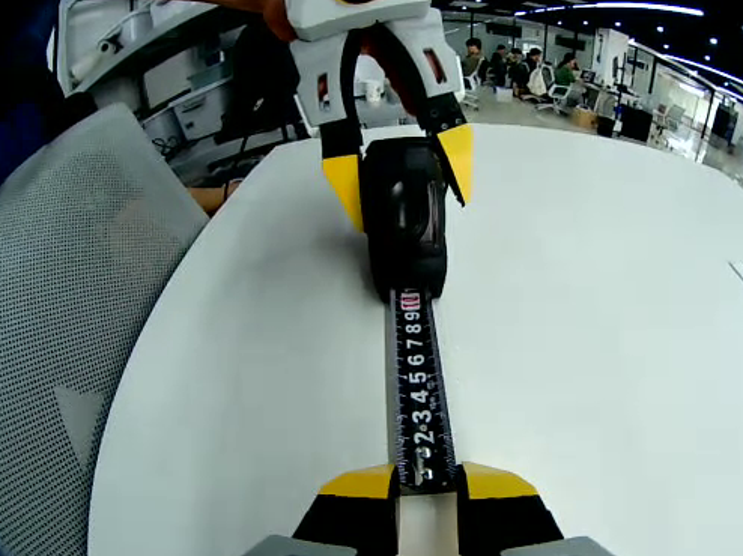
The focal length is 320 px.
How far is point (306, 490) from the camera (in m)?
0.117
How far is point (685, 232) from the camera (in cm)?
26.1
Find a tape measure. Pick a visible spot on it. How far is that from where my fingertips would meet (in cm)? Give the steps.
Where the fingertips would meet: pixel (429, 461), depth ≈ 12.5 cm
Tape measure: pixel (423, 424), depth ≈ 12.5 cm
Forward = object depth - fingertip depth = 12.5 - 12.5 = 0.0 cm
Right of the fingertips ≈ -0.3 cm
Down from the fingertips ≈ -1.8 cm
Distance = sqrt(forward^2 + right^2 + down^2) = sqrt(0.0^2 + (-0.3)^2 + (-1.8)^2) = 1.8 cm
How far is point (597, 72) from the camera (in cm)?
338.0
